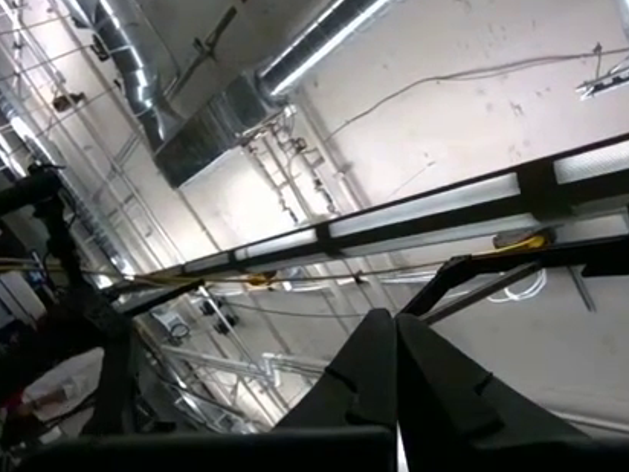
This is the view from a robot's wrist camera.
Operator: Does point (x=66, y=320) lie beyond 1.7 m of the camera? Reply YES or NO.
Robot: NO.
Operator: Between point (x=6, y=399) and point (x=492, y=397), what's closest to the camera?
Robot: Point (x=492, y=397).
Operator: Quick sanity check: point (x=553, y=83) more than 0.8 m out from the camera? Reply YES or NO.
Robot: YES.
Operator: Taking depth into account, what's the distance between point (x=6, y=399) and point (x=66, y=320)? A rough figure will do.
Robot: 0.12 m.
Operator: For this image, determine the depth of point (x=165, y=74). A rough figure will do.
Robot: 3.97 m.
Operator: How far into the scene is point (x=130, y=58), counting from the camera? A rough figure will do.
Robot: 3.78 m.
